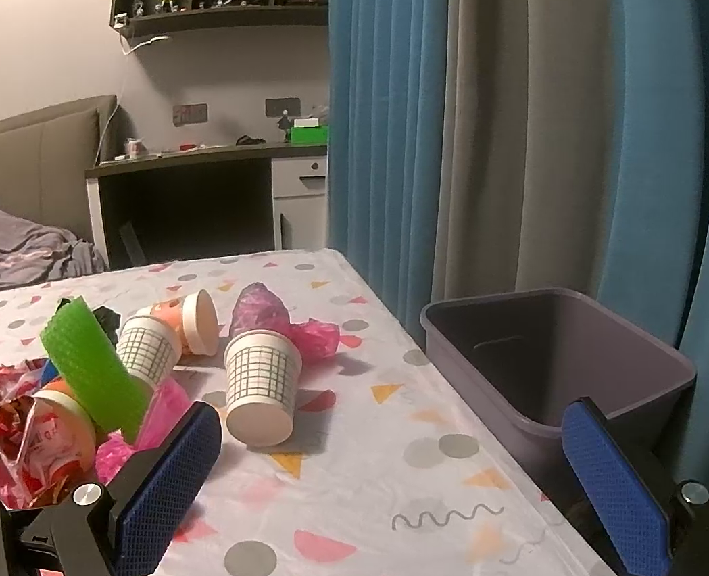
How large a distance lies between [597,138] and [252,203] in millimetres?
1383

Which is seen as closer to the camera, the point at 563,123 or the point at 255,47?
the point at 563,123

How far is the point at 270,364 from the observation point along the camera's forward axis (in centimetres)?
32.4

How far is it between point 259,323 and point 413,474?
7.36 inches

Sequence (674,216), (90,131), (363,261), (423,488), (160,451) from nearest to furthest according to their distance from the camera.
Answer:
(160,451) < (423,488) < (674,216) < (363,261) < (90,131)

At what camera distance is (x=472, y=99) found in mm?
532

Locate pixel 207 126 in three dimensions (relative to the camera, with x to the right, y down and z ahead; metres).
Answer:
(-0.732, -0.788, 1.860)

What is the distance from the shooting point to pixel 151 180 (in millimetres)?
1614

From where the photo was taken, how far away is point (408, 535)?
0.231 m

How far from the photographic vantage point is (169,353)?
0.369m

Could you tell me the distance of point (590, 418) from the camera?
0.288 ft

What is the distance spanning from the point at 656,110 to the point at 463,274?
1.243ft

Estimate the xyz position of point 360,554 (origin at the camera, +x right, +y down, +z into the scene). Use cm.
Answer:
(0.1, 16.2, 21.9)

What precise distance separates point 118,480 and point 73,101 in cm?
221.0

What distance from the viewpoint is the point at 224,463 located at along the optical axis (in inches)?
11.47

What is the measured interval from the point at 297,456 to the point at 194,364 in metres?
0.179

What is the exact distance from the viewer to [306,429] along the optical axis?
1.090ft

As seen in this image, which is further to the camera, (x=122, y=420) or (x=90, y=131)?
(x=90, y=131)

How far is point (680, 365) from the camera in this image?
325 millimetres

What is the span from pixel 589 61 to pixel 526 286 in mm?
319

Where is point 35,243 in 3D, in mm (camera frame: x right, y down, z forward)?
(-1266, -178, 1294)

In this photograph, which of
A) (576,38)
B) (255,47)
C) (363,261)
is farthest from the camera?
(255,47)

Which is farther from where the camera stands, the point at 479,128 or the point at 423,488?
the point at 479,128
